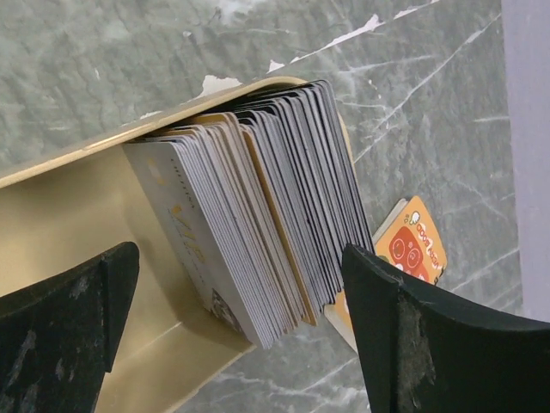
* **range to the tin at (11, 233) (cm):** 13.3
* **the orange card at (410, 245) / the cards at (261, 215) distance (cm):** 18.0
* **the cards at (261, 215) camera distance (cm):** 13.0
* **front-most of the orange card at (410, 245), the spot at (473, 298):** orange card at (410, 245)
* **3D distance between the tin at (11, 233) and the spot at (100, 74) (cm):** 7.1
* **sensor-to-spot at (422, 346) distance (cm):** 7.9
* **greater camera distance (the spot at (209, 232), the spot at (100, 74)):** spot at (100, 74)
